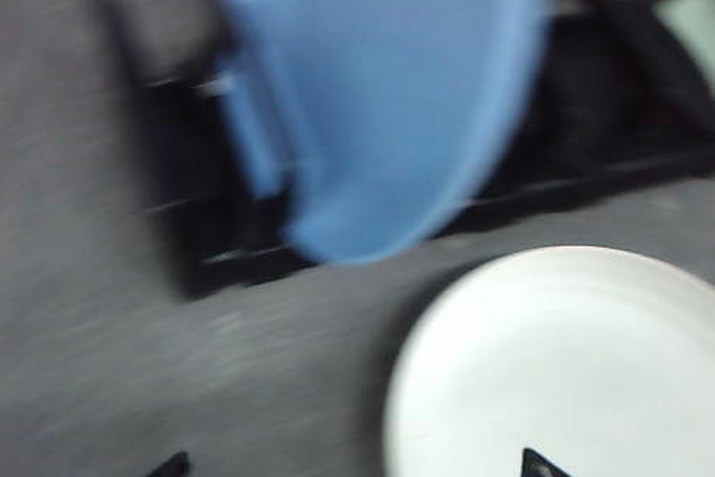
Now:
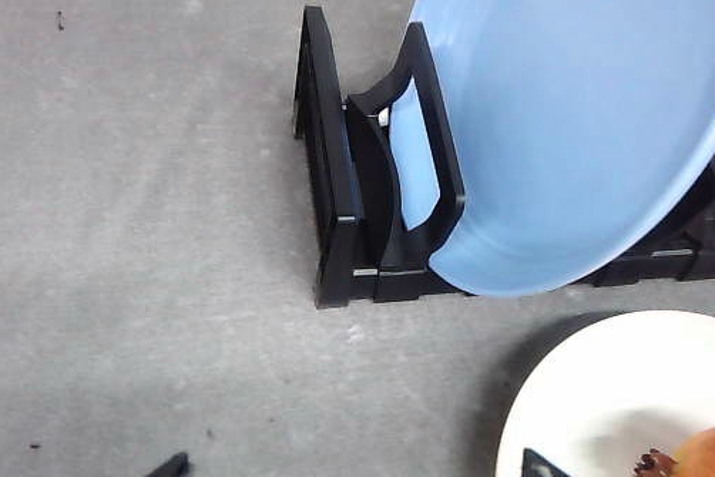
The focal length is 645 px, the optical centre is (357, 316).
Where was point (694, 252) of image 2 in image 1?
[566, 181]
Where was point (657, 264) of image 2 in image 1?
[531, 199]
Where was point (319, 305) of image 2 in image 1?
[185, 299]
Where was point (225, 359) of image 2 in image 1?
[87, 376]
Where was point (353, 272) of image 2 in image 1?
[214, 258]
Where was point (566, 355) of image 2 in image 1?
[450, 308]
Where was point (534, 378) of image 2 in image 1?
[420, 338]
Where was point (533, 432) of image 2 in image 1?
[428, 393]
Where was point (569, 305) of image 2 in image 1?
[451, 254]
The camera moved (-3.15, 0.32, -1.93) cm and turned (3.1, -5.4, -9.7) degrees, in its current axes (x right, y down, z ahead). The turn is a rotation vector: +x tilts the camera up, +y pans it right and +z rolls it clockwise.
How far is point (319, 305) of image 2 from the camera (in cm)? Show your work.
Match in image 1: (185, 299)
Lens distortion: small
Without the rotation = (185, 299) rotated by (-3.1, 5.4, 9.7) degrees = (251, 311)
Disparity in x = 251 - 319 = -68 px
Pixels from centre = 251 - 357 = -106 px
Depth = (focal length * move right - pixels from centre * move ahead) / disparity = (645 * (-3.15) - (-106) * (-1.93)) / (-68) = (-2031.75 - 204.58) / (-68) = -2236.33 / (-68) = 32.9 cm
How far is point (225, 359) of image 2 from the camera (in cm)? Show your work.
Match in image 1: (87, 376)
Lens distortion: small
Without the rotation = (87, 376) rotated by (-3.1, 5.4, 9.7) degrees = (146, 369)
Disparity in x = 146 - 225 = -79 px
Pixels from centre = 146 - 357 = -211 px
Depth = (focal length * move right - pixels from centre * move ahead) / disparity = (645 * (-3.15) - (-211) * (-1.93)) / (-79) = (-2031.75 - 407.23) / (-79) = -2438.98 / (-79) = 30.9 cm
